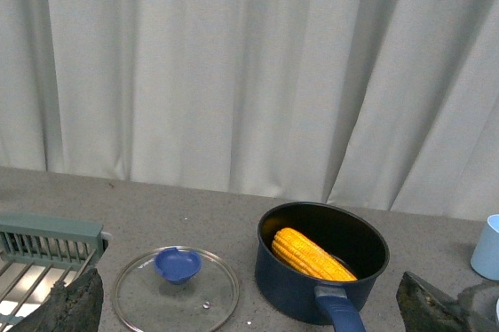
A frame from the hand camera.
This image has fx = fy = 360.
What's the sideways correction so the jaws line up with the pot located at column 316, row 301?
10.2 centimeters to the right
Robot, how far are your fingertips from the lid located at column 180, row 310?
roughly 37.2 centimeters
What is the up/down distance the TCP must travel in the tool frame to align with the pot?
20.7 centimeters down
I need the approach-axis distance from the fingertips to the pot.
roughly 21.2 centimeters
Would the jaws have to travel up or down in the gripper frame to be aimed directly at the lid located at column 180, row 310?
down
